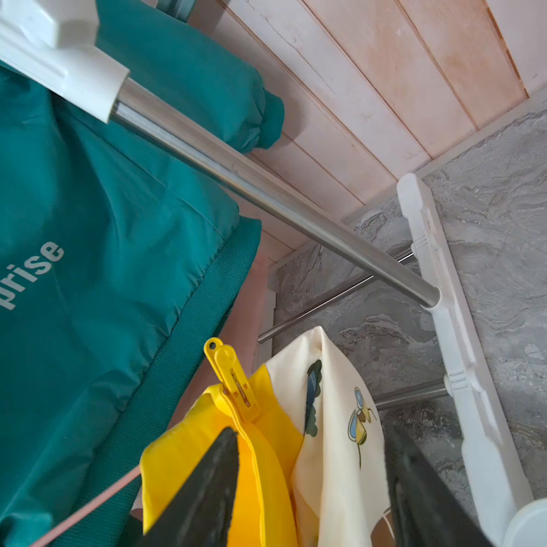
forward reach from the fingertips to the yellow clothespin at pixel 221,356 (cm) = 8
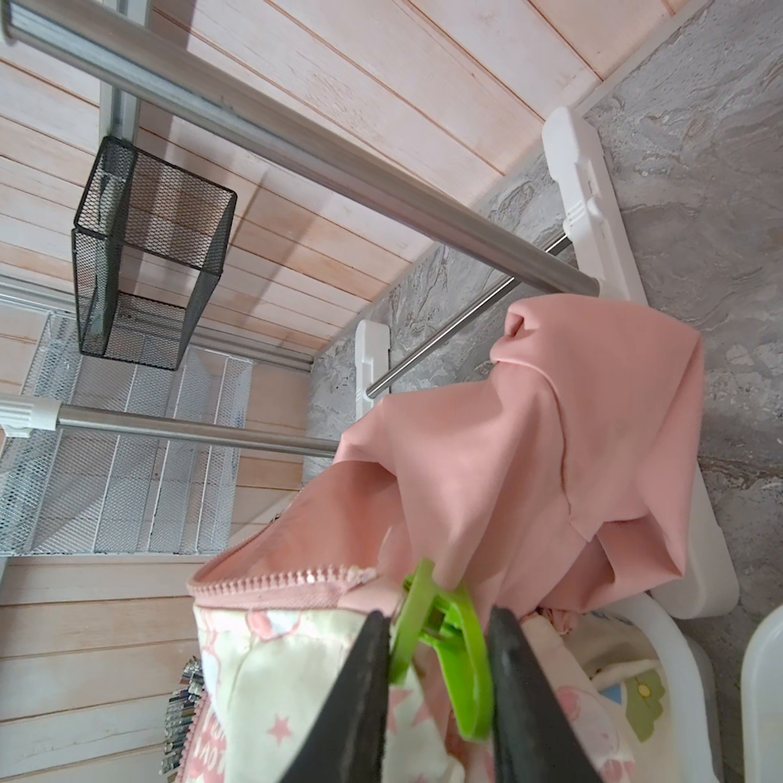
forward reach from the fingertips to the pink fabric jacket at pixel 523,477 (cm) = 6
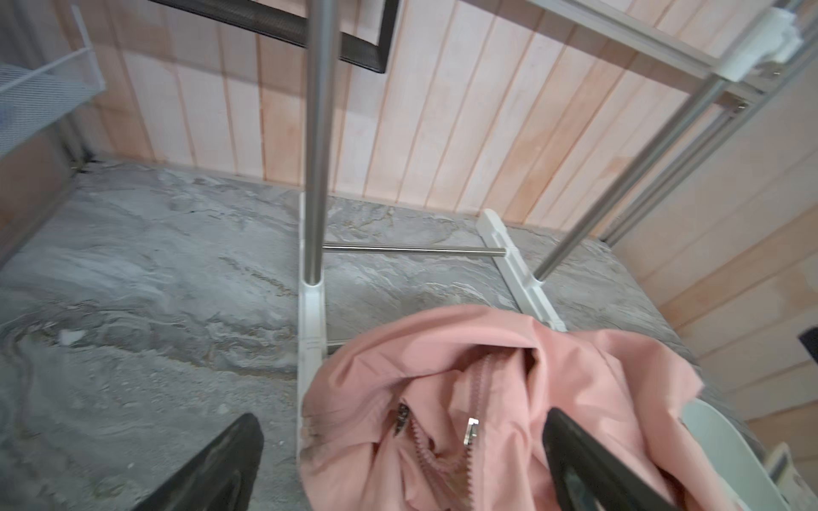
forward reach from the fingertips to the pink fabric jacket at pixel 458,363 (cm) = 11
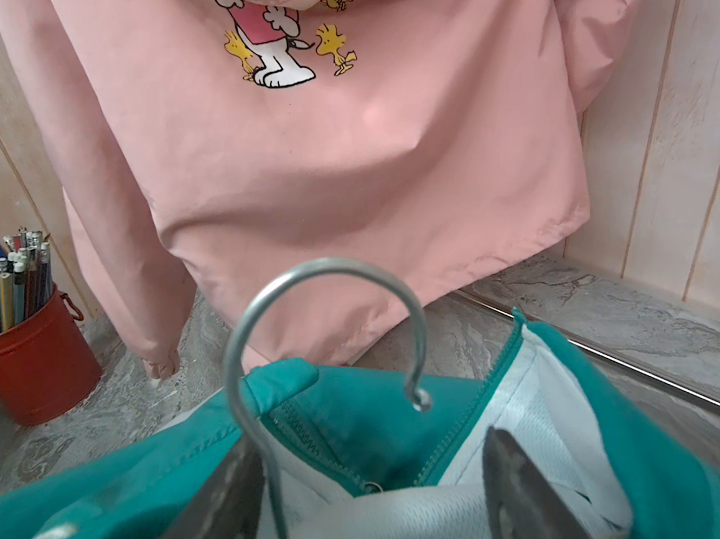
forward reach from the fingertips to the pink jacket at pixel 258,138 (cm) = 20
